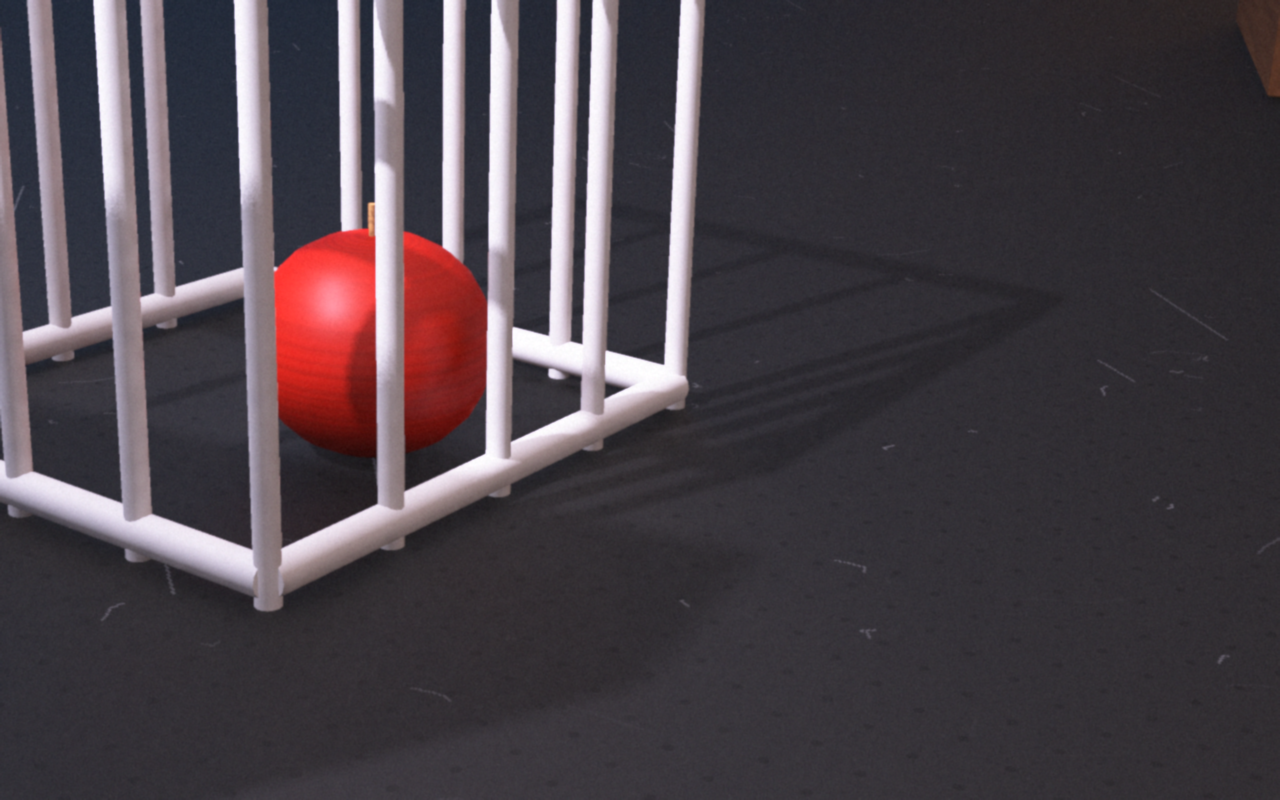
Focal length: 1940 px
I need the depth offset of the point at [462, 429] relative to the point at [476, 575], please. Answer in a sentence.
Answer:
The difference in camera distance, the point at [462, 429] minus the point at [476, 575], is 106 mm.
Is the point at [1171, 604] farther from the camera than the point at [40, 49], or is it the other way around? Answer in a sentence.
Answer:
Of the point at [1171, 604] and the point at [40, 49], the more distant from the viewpoint is the point at [40, 49].
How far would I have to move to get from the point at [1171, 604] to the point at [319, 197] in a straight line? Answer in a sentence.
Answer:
The real-world distance between the point at [1171, 604] and the point at [319, 197] is approximately 519 mm.
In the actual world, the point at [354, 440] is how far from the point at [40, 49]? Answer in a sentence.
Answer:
The Euclidean distance from the point at [354, 440] to the point at [40, 49] measures 186 mm.
